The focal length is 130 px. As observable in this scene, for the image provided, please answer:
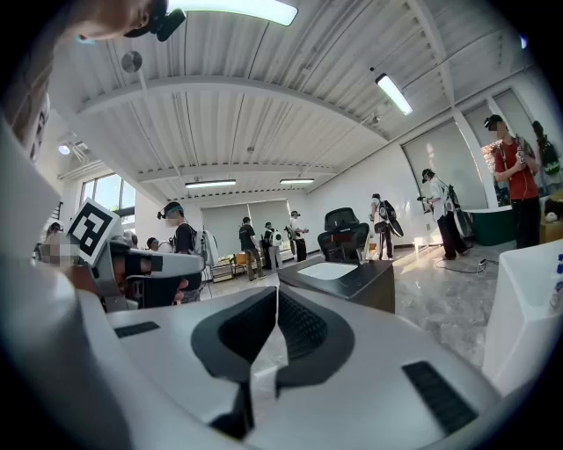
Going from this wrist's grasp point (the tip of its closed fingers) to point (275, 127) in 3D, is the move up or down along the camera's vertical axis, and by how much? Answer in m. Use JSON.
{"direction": "up", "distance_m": 1.741}

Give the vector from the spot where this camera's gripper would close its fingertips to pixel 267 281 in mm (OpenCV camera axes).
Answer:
(-335, 1382, 2967)

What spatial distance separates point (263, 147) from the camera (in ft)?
8.268

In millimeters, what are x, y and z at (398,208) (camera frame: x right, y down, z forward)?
(3036, -376, 2807)

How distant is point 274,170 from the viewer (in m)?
3.306

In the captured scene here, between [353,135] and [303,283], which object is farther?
[353,135]

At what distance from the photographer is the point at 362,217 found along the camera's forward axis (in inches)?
148.79

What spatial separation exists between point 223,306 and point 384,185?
426.5 cm

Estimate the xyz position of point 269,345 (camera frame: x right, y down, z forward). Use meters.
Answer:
(-0.127, 1.283, 1.088)

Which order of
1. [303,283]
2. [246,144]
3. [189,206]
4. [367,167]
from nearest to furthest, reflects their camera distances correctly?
[303,283], [246,144], [367,167], [189,206]

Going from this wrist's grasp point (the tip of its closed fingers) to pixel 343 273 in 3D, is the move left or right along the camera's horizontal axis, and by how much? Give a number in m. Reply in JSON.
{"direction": "right", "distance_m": 0.383}

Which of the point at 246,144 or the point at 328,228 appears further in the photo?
the point at 246,144

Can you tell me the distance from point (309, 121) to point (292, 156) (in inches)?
45.16

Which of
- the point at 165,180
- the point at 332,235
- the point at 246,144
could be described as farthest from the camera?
the point at 165,180

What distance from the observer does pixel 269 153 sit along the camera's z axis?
9.135 ft

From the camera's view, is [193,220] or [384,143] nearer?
[384,143]

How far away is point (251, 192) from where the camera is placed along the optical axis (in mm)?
4864

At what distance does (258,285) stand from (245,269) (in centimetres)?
142.0

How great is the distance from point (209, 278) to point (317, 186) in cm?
522.8

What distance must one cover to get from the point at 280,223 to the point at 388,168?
3.963 m

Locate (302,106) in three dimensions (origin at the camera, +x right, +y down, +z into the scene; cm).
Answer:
(31.6, -181.3, 166.2)

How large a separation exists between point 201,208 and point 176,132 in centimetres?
310.0

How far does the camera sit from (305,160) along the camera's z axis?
343.4 centimetres

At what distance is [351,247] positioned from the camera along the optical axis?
119.4cm

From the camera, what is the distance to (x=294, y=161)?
3.360m

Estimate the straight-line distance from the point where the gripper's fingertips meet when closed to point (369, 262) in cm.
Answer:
93.1

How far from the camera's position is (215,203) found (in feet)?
14.409
